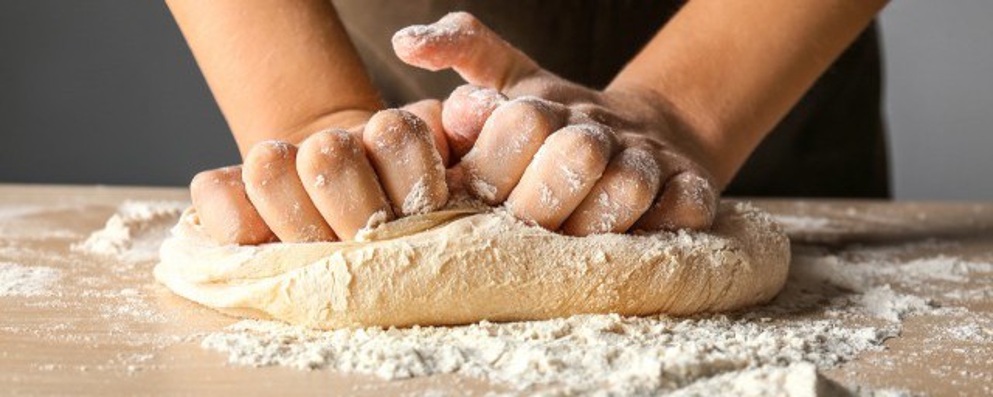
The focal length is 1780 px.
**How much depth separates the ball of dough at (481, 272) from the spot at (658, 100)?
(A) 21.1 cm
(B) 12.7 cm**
B

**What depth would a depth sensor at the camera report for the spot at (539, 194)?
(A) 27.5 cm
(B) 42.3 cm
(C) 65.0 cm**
C

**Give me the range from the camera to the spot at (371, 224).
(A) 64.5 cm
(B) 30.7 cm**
A

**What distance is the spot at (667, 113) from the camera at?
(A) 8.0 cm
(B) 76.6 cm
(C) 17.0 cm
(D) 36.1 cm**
B

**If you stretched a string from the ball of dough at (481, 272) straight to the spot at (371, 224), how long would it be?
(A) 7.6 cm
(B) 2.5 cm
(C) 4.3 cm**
C

